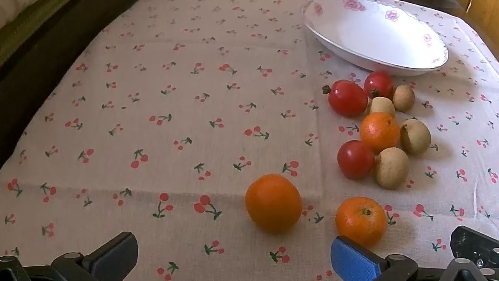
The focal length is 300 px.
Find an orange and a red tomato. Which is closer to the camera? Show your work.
Orange: at (272, 200), depth ≈ 17.4 cm
Red tomato: at (355, 158), depth ≈ 20.0 cm
Comparison: 17.4 < 20.0
Closer to the camera: orange
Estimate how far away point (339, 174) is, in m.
0.216
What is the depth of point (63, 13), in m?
0.274
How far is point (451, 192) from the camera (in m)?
0.203
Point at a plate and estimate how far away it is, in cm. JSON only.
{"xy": [373, 34], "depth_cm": 33.2}
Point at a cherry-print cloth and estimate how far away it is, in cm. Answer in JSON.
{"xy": [195, 96], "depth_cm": 26.3}
